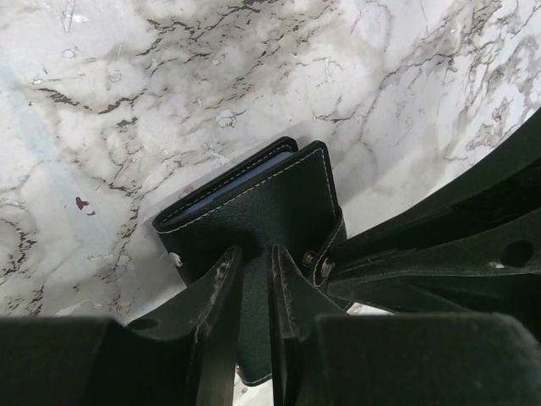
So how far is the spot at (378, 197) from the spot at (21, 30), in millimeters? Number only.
191
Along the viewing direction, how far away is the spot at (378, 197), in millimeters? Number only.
228
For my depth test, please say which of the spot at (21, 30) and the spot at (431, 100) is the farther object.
spot at (431, 100)
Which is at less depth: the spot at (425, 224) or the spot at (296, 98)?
spot at (425, 224)
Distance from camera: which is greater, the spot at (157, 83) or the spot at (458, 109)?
spot at (458, 109)
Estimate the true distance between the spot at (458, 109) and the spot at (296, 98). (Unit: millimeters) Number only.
153
